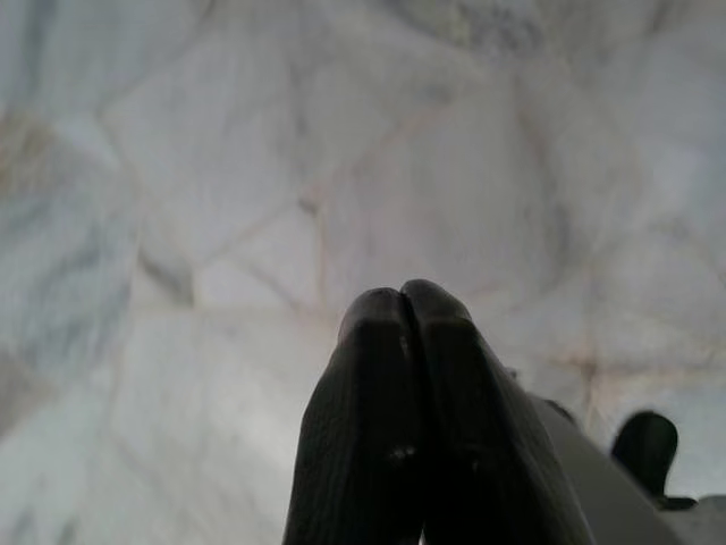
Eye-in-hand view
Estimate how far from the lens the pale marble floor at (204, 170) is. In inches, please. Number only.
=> 28.8
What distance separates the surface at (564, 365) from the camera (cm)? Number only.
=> 63.8
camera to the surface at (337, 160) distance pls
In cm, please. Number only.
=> 69.3
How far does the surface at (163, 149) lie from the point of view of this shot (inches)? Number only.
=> 30.2
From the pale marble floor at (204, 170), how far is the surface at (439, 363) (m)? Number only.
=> 0.739
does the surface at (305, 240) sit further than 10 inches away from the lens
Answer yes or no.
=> Yes.
